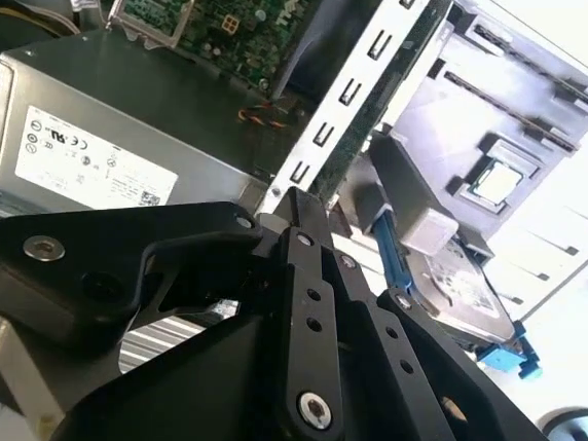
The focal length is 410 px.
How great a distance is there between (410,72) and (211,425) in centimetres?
25.4

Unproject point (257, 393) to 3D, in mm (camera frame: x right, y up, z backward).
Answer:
(-6, -30, -69)

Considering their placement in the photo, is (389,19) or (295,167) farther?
(295,167)

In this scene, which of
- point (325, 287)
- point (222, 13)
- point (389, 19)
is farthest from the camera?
point (222, 13)

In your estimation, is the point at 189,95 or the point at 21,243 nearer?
the point at 21,243

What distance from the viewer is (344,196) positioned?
391 mm

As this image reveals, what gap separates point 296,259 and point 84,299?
5.2 centimetres

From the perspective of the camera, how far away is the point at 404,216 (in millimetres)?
264

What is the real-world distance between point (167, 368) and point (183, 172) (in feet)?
0.527

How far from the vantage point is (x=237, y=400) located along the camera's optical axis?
66mm

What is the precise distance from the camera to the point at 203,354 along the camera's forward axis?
7.2cm

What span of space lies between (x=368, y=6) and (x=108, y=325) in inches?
6.44

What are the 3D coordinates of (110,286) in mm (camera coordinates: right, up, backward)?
(-32, -12, -71)

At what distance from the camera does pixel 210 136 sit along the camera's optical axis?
22.8cm

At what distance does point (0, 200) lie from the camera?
218mm

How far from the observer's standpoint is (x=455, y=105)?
0.343 metres

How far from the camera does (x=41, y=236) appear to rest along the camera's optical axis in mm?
73
